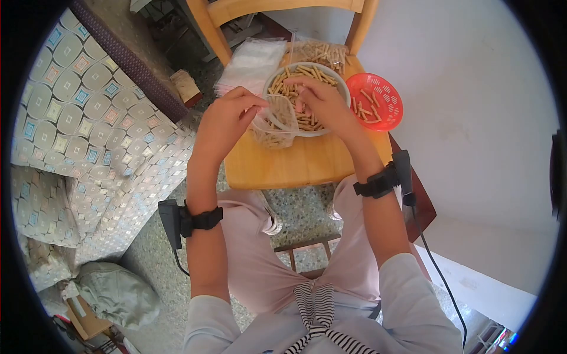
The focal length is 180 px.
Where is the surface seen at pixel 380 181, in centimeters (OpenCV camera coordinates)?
(14.0, 0.9, 25.1)

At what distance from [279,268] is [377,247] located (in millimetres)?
225

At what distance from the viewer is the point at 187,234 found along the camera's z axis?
22.3 centimetres

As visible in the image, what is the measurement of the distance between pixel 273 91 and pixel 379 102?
282 millimetres

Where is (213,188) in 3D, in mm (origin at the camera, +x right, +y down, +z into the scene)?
(-112, 19, 258)

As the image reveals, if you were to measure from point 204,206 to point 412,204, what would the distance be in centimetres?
33.3

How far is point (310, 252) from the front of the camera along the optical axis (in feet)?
2.715

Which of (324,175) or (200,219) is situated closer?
(200,219)

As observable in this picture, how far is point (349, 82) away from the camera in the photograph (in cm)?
39.2

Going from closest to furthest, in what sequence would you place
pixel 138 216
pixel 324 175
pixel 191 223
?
pixel 191 223, pixel 324 175, pixel 138 216

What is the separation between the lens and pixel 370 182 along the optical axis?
0.254m

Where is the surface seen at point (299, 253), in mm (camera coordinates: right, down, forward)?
(56, 379, 825)

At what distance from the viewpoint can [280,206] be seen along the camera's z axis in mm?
849

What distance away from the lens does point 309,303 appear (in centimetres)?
31.0

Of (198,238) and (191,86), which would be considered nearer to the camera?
(198,238)

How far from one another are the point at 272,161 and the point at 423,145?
28.03 inches

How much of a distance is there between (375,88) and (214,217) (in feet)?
1.618

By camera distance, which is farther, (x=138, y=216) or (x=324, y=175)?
(x=138, y=216)

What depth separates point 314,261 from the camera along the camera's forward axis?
2.693 feet

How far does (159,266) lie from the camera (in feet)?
2.819

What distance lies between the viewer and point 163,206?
0.663ft

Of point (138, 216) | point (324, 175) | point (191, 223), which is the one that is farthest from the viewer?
point (138, 216)

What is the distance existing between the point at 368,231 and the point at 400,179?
108 millimetres
